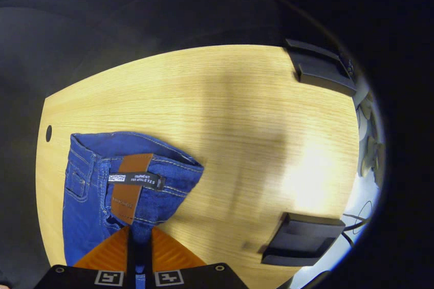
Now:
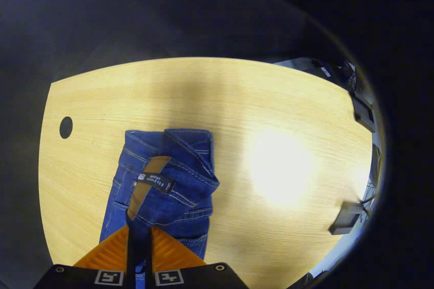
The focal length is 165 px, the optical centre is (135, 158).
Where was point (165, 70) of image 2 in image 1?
[93, 85]
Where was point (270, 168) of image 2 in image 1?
hidden
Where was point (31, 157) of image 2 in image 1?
[30, 158]
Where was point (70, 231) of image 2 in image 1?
[50, 217]
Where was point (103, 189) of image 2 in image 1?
[62, 179]
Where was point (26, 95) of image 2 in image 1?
[25, 108]
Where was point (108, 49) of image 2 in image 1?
[90, 65]
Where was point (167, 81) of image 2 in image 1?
[93, 94]
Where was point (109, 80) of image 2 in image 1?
[69, 96]
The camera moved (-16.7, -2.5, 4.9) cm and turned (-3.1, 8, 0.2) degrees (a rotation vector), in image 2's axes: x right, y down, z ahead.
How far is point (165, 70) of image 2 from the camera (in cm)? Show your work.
In image 1: (93, 85)
Lens distortion: too large to triangulate
Estimated depth ~ 21.7 cm
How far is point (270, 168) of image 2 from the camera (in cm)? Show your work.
In image 1: hidden, so can't triangulate
Estimated depth ~ 14.4 cm
